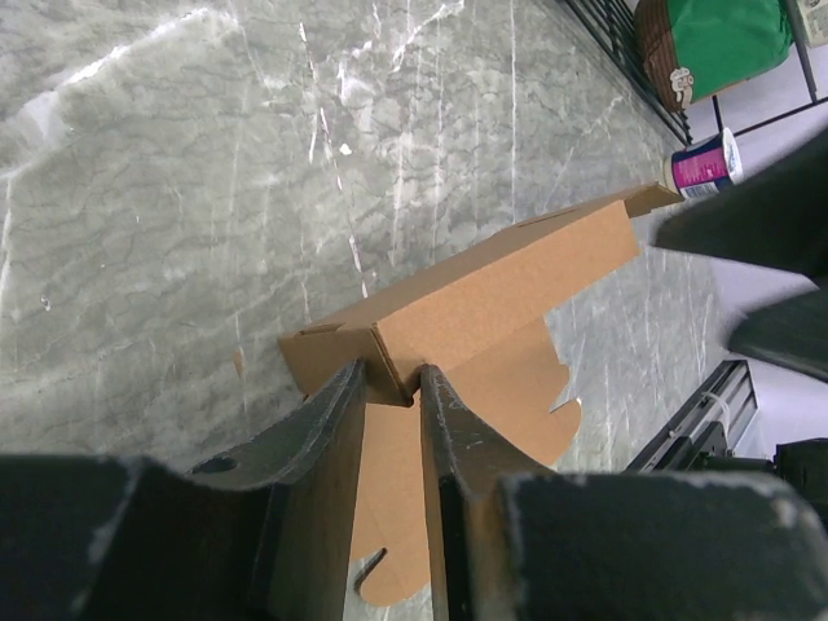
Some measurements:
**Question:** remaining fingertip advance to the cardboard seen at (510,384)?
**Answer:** Approx. 7.9 cm.

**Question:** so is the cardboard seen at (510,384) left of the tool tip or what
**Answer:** No.

